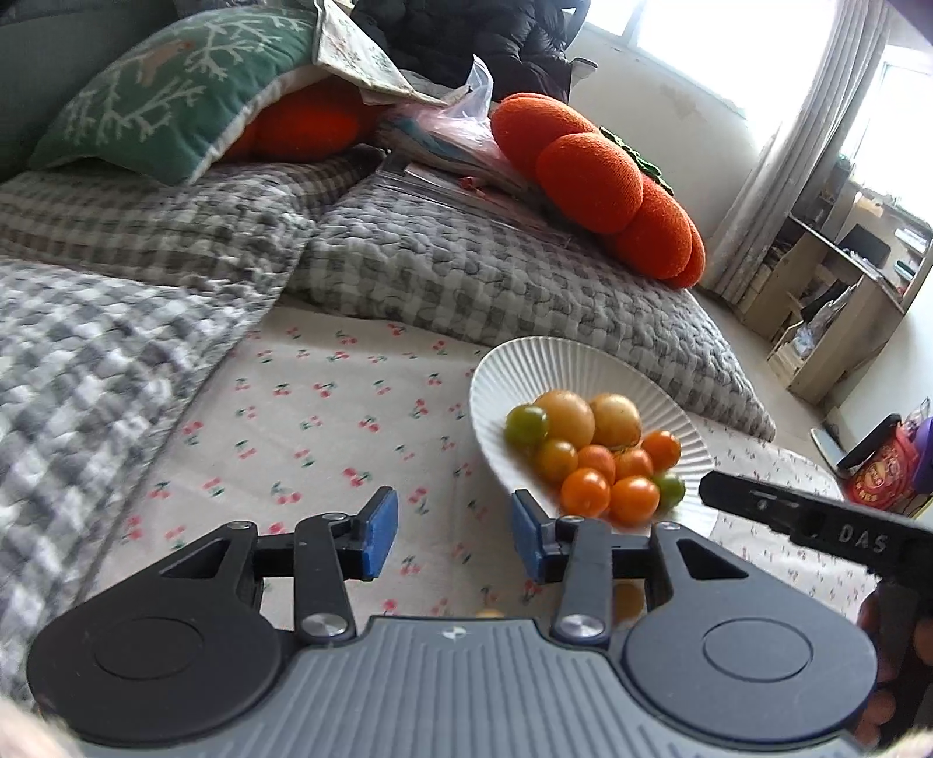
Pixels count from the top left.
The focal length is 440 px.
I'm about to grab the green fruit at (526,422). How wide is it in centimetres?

2.8 cm.

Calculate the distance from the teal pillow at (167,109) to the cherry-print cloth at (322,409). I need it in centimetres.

32.9 cm.

